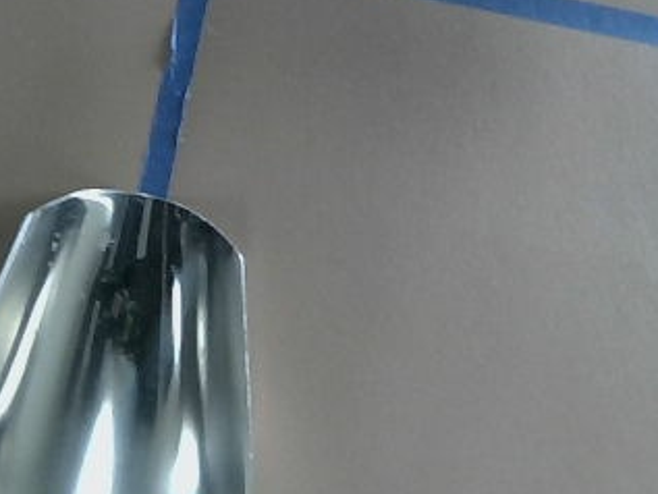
Measured from the camera, pixel x=360, y=310 is 337 millimeters away.
The 3D distance between pixel x=214, y=486 and pixel x=351, y=94 comes to 137 millimeters.
From the lens, pixel x=351, y=94 is about 331 millimeters away.
Judging by eye, pixel x=262, y=198 is 328 millimeters from the camera.
Pixel x=252, y=79 is at a depth of 324 millimeters.
